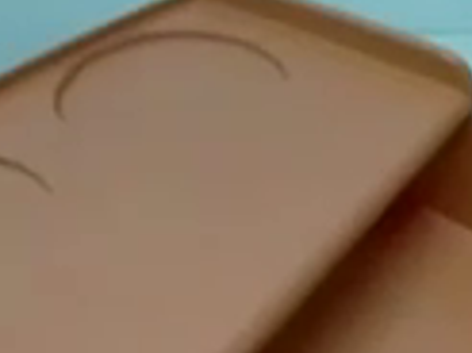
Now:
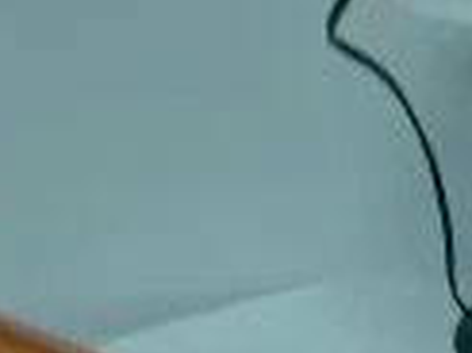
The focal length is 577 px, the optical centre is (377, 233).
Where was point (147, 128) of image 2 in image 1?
out of view
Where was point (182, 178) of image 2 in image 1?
out of view
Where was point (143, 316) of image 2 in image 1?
hidden
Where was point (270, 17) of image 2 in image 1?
out of view
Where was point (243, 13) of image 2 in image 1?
out of view
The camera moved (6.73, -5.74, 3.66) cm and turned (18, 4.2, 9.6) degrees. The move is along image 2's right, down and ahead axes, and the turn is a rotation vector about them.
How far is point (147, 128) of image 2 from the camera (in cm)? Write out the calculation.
Same point in image 1: out of view, so can't triangulate
Depth by eye ≈ 32.5 cm
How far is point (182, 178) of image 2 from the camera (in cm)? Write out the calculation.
Same point in image 1: out of view, so can't triangulate
Depth by eye ≈ 34.5 cm
